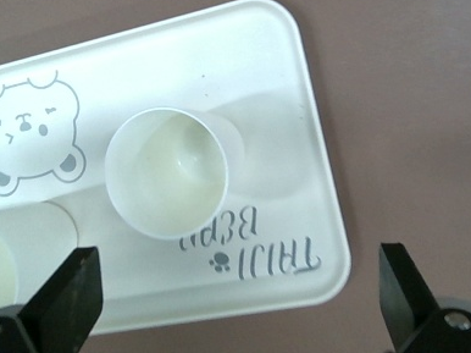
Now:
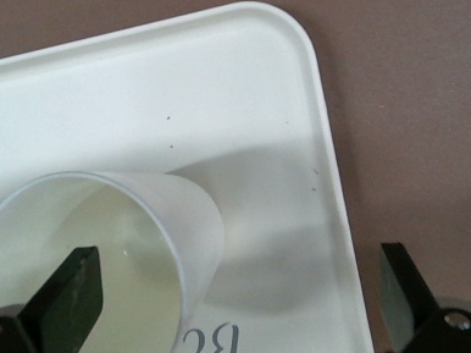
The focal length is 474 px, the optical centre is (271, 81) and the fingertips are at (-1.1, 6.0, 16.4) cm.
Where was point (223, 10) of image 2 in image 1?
[235, 3]
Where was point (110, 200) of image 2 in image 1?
[169, 130]
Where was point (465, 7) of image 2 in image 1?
out of view
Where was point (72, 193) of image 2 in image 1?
[149, 126]
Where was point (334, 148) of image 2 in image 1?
[313, 91]
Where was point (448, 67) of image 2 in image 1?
[387, 35]
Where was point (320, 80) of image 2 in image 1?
[302, 47]
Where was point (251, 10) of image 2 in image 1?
[254, 2]
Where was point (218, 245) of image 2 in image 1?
[240, 156]
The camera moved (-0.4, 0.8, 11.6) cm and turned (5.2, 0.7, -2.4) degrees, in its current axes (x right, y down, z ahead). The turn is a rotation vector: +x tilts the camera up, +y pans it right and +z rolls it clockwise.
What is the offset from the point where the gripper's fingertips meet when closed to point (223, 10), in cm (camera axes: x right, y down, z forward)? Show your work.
Match in image 1: (235, 3)
Lens distortion: small
Corrected for the turn = (235, 3) rotated by (-5.2, -0.7, 2.4) degrees = (232, 45)
Disparity in y = 45 − 10 = 35 px
Pixels from centre = 45 − 81 = -36 px
Depth = (focal length × move down − pixels from centre × move ahead) ÷ disparity = (474 × 0.8 − (-36) × 11.6) ÷ 35 = (379.2 − (-417.6)) ÷ 35 = 796.8 ÷ 35 = 22.8 cm
Right of the camera = (x − centre x) × depth ÷ focal length = (223 − 271) × 22.8 ÷ 474 = -2.3 cm
Down from the camera = (y − centre y) × depth ÷ focal length = (10 − 81) × 22.8 ÷ 474 = -3.4 cm
Offset = (right, down, depth) − fingertips = (-2.3, -3.4, 22.8) − (-1.1, 6.0, 16.4) = (-1.2, -9.4, 6.4) cm
Between the fingers? no
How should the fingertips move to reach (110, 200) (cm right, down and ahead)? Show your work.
Match in image 1: (169, 130)
Lens distortion: small
Corrected for the turn = (169, 130) rotated by (-5.2, -0.7, 2.4) degrees = (159, 170)
Disparity in x = 159 − 110 = 49 px
Pixels from centre = 159 − 271 = -112 px
Depth = (focal length × move right − pixels from centre × move ahead) ÷ disparity = (474 × (-0.4) − (-112) × 11.6) ÷ 49 = (-189.6 − (-1299.2)) ÷ 49 = 1109.6 ÷ 49 = 22.6 cm
Right of the camera = (x − centre x) × depth ÷ focal length = (110 − 271) × 22.6 ÷ 474 = -7.7 cm
Down from the camera = (y − centre y) × depth ÷ focal length = (200 − 81) × 22.6 ÷ 474 = 5.7 cm
Offset = (right, down, depth) − fingertips = (-7.7, 5.7, 22.6) − (-1.1, 6.0, 16.4) = (-6.6, -0.3, 6.2) cm
Between the fingers? no
